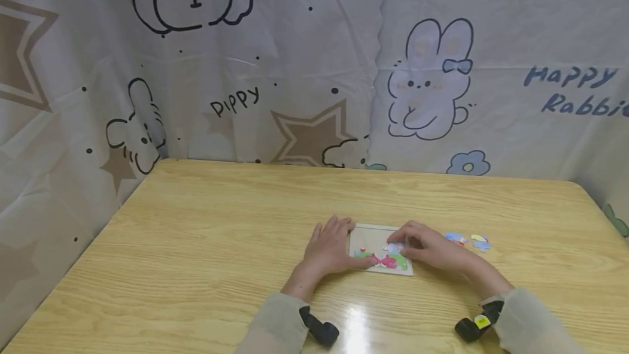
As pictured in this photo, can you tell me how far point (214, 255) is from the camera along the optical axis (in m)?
0.530

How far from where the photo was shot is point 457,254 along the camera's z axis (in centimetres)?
44.3

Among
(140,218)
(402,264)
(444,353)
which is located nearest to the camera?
(444,353)

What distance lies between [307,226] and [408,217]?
0.681 ft

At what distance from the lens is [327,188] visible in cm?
67.3

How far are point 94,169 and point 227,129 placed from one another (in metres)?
0.277

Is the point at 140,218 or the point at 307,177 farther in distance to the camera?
the point at 307,177

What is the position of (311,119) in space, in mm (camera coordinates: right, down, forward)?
(-7, -138, 635)

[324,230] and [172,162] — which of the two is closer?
[324,230]

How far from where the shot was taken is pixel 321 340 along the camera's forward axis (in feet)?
1.312

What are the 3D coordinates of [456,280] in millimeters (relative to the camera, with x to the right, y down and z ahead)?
(238, 192, 492)

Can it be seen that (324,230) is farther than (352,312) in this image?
Yes

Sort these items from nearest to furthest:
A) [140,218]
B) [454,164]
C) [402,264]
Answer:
[402,264] → [140,218] → [454,164]

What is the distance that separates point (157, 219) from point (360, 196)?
429 mm

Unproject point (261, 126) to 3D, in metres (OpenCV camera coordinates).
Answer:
(-0.118, -0.124, 0.658)

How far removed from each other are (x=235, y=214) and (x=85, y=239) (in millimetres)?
275

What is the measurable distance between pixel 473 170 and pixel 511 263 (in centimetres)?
25.5

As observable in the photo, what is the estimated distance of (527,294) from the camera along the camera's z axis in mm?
376

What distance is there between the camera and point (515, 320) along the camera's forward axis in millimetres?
365

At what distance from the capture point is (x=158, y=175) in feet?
2.305

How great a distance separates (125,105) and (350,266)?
59.0 centimetres

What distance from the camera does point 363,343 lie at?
1.361 ft

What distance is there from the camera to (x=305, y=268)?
0.436 m
